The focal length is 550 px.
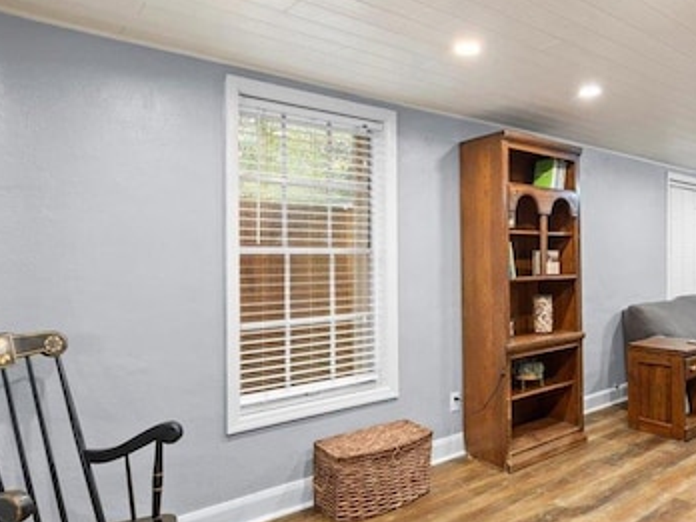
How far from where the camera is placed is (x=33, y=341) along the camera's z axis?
237 cm

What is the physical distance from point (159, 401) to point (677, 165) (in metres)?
5.39

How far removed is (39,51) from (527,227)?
3.14 metres

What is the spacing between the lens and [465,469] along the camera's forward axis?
3.52 metres

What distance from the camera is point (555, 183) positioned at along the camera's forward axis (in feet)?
12.6

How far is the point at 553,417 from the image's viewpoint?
4.04 meters

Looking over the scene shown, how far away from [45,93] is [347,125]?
58.9 inches

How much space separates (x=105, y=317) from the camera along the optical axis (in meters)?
2.71

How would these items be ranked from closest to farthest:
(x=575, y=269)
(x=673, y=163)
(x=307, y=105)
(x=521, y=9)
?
1. (x=521, y=9)
2. (x=307, y=105)
3. (x=575, y=269)
4. (x=673, y=163)

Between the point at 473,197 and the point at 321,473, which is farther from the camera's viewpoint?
the point at 473,197

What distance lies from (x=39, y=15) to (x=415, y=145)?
2005mm

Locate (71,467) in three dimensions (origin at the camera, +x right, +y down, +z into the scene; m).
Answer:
(-1.16, 0.90, 2.62)

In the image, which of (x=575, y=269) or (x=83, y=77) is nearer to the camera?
(x=83, y=77)

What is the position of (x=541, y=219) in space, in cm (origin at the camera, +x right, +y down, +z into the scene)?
(138, -30, 375)

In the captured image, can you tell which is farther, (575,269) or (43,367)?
(575,269)

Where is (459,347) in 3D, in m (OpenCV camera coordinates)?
(0.80, 0.61, 3.78)

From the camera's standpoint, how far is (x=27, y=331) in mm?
2547

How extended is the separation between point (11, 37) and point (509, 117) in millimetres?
2812

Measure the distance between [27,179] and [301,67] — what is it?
133 centimetres

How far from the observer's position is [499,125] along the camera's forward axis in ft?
13.3

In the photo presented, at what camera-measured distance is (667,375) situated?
3861mm

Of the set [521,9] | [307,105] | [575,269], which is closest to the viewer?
[521,9]

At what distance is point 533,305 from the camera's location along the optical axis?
13.4ft
